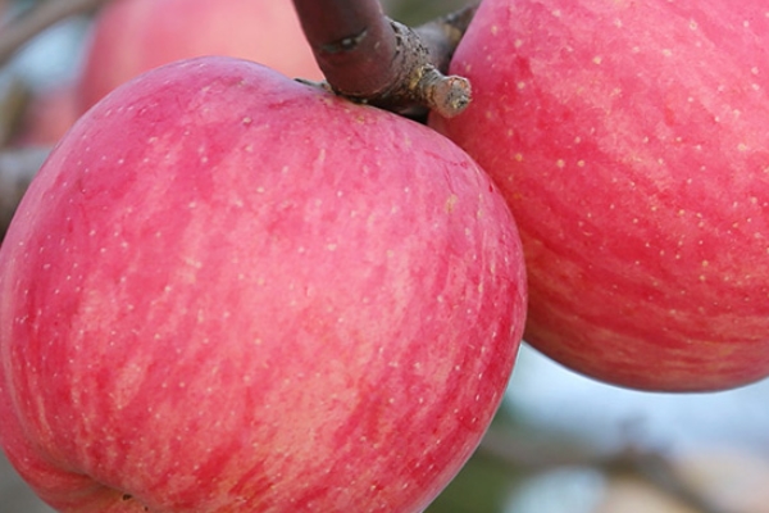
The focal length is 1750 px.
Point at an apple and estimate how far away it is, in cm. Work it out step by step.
Location: (49, 116)
Endpoints: (22, 145), (74, 87)
Span in the image = √((74 - 22)² + (145 - 87)²) = 78 px
True span ≈ 1.9 cm
Distance = focal length × true span / span in the image = 1750 × 1.9 / 78 = 42.6 cm
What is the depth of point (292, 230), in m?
0.241
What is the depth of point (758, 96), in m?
0.256
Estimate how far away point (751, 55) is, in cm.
25.7
